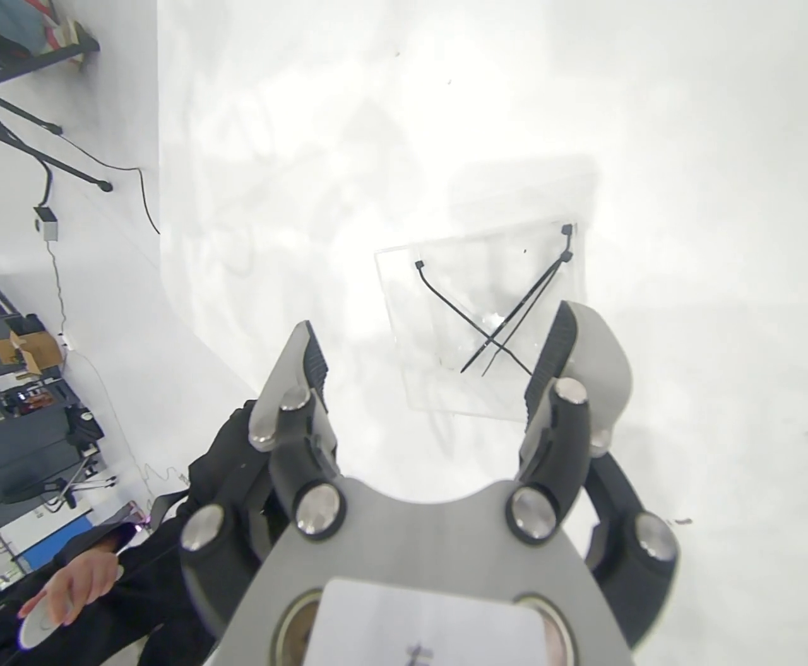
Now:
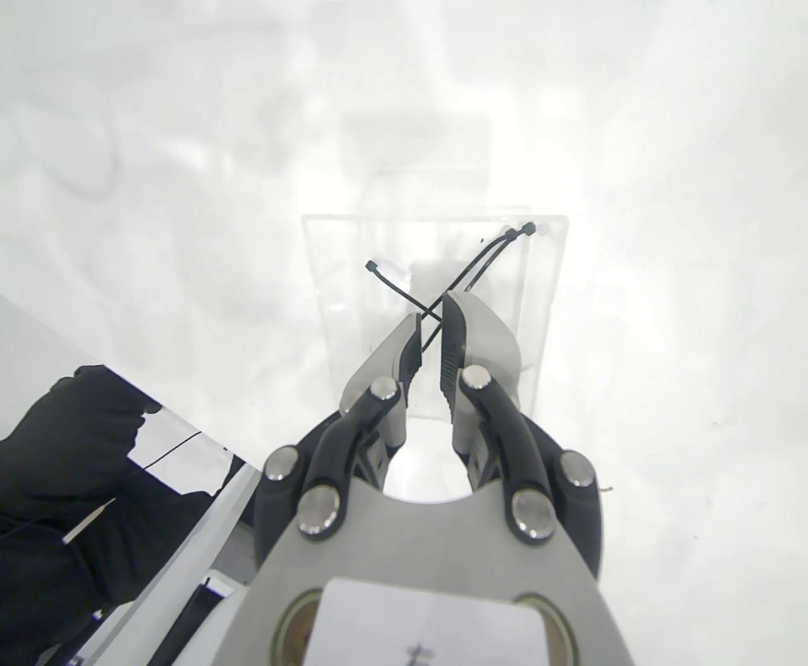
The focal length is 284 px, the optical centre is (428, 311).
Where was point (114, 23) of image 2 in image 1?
[247, 175]
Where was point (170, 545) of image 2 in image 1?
hidden
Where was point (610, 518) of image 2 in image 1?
[703, 563]
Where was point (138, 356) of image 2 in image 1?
[267, 378]
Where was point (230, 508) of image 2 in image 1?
hidden
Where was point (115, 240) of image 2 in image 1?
[254, 300]
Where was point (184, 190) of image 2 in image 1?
[285, 262]
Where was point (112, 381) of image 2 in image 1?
hidden
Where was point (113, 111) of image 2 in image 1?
[250, 223]
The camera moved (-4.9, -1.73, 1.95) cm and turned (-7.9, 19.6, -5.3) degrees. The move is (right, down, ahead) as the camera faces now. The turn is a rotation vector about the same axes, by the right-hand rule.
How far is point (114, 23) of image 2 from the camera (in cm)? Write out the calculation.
In image 1: (247, 175)
Lens distortion: too large to triangulate
Estimated depth ≈ 11.9 cm
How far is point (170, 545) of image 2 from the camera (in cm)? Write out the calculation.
In image 1: hidden, so can't triangulate
Estimated depth ≈ 62.1 cm
